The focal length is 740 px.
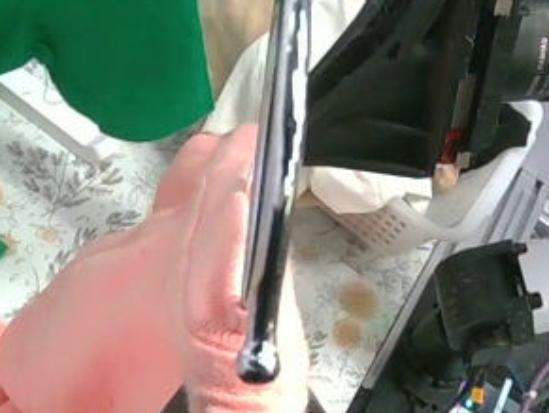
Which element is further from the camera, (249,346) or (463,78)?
(463,78)

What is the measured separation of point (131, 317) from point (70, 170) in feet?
1.667

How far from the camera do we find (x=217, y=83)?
2.122ft

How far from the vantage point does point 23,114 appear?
0.692 meters

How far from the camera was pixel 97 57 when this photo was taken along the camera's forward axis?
51.6 cm

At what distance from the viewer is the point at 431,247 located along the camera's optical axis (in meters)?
0.773

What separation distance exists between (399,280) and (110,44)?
0.377 meters

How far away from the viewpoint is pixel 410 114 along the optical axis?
35.1 cm

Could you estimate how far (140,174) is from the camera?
0.702m

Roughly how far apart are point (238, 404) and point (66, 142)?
61.6 cm

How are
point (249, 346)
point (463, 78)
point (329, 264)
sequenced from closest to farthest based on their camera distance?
point (249, 346), point (463, 78), point (329, 264)

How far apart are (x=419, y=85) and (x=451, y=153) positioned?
0.037 meters

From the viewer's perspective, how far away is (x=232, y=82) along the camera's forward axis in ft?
2.044

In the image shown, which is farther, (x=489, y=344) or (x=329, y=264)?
(x=329, y=264)

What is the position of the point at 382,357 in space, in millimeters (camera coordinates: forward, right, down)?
(670, 99, 140)

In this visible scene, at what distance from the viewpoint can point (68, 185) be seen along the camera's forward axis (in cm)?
66.7

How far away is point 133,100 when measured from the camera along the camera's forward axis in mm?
517

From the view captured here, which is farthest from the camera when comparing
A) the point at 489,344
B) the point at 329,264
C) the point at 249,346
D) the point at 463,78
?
the point at 329,264

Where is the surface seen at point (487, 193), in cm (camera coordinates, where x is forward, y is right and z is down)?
(70.0, 20.0, -1.1)

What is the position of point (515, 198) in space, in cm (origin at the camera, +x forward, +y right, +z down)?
(85.9, 27.8, -0.7)

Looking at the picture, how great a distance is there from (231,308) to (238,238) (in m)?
0.014

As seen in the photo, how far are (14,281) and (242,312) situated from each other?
52.9 cm
